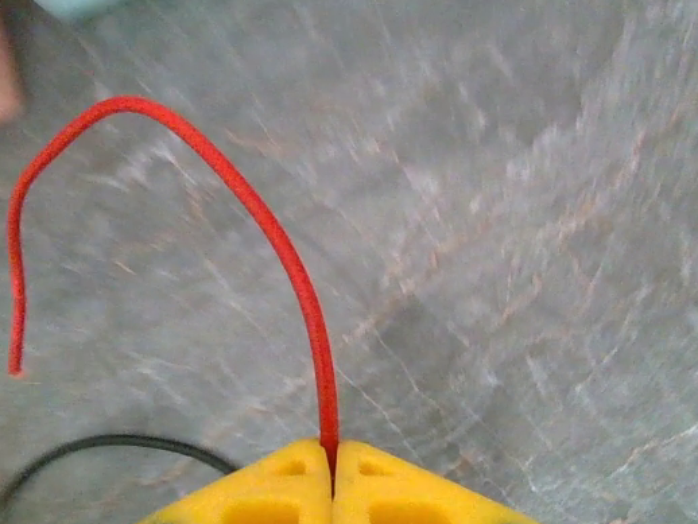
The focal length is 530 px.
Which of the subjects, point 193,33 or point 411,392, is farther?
point 193,33

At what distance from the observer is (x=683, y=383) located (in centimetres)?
14.9

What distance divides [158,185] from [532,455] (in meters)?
0.145

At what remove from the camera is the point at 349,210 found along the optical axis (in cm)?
16.6

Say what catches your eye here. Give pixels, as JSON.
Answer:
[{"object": "red cable", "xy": [264, 222]}]

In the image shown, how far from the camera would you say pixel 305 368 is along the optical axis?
16.2 centimetres

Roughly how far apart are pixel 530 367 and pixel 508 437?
21 mm

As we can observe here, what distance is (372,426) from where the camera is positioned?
157mm

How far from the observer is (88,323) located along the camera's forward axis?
0.172 meters

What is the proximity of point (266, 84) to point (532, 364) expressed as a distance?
122 mm

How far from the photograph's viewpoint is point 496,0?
16.9cm

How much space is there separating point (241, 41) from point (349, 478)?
15.2 cm

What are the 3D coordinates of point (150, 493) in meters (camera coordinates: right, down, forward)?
(-0.063, 0.073, 0.163)

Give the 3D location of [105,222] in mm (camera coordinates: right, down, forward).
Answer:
(-82, -13, 176)

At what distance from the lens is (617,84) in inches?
6.36

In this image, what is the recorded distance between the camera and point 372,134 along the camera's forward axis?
16.9 cm
